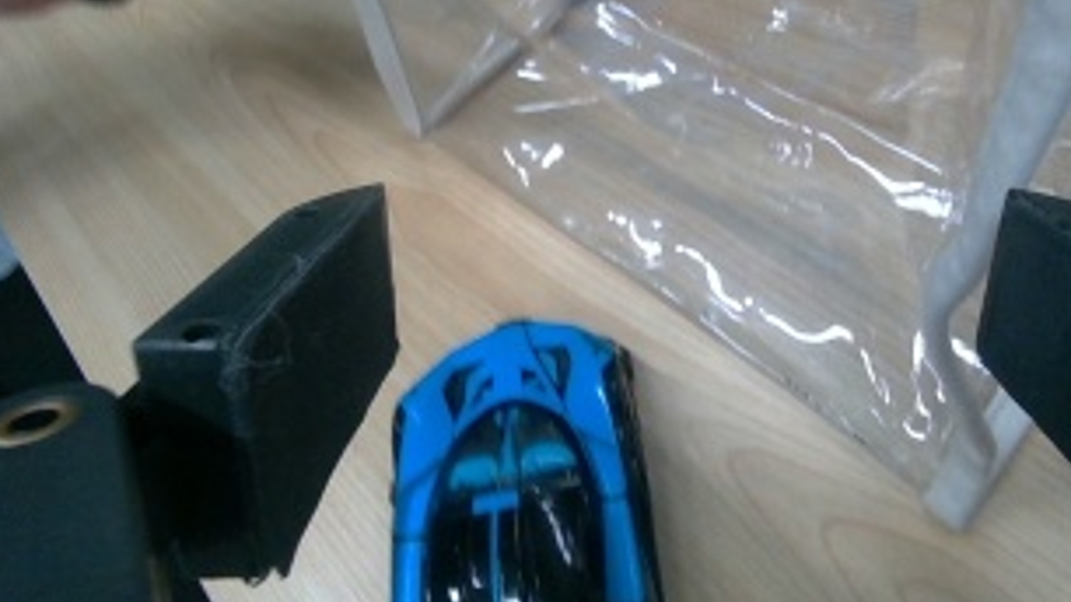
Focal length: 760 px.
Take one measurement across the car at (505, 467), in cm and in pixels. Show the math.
Actual size ≈ 6.6 cm
Opposite edges: (393, 467), (642, 467)
Size in the image = 642 − 393 = 249 px
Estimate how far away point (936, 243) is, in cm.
23.8
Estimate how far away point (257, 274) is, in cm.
7.5
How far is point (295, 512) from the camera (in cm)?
7.3
